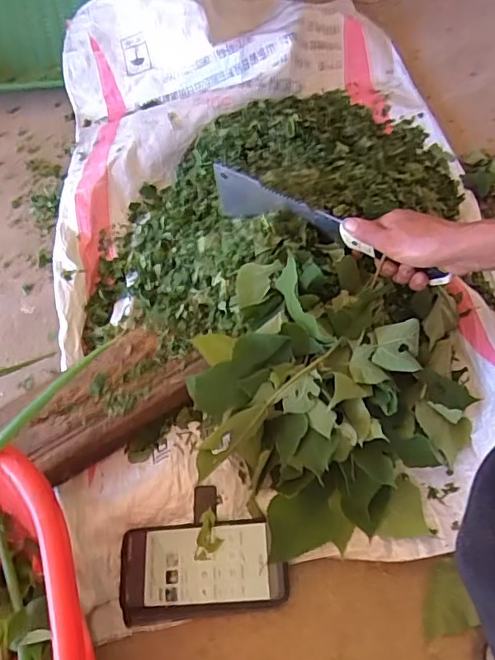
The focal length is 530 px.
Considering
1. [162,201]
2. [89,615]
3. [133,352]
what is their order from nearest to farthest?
[89,615]
[133,352]
[162,201]

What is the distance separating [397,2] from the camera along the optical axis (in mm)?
936

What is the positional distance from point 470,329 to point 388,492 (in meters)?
0.209

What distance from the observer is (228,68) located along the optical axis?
853mm

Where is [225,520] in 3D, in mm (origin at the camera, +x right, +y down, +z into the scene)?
(-23, 196, 546)

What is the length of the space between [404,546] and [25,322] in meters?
0.555

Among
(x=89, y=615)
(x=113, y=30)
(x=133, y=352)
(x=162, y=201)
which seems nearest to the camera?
(x=89, y=615)

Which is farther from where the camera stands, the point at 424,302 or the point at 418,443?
the point at 424,302

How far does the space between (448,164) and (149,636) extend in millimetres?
692

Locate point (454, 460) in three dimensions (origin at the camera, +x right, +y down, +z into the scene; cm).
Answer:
(21.9, 13.8, 55.8)

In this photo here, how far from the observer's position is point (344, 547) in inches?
20.16

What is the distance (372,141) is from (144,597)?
0.670m

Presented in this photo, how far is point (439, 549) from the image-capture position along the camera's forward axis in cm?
50.5

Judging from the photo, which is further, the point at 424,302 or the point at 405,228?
the point at 424,302

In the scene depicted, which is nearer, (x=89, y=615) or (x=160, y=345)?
(x=89, y=615)

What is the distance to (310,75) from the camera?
0.864m

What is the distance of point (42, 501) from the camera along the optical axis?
1.340 feet

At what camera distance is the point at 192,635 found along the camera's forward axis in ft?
1.672

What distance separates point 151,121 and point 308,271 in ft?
1.341

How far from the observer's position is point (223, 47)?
832 mm

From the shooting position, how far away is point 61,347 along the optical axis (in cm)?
67.6

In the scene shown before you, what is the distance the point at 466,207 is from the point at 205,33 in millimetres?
487

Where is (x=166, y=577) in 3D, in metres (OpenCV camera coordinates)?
(-0.080, 0.244, 0.522)
